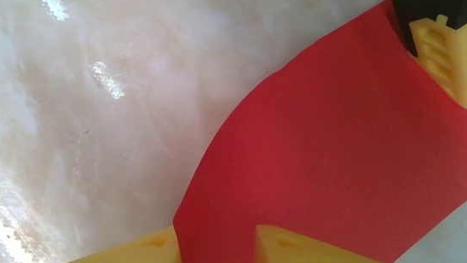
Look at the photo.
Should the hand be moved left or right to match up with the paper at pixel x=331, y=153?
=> right
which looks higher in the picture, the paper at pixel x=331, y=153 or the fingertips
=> the paper at pixel x=331, y=153
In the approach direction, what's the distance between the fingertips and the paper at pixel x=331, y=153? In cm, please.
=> 4
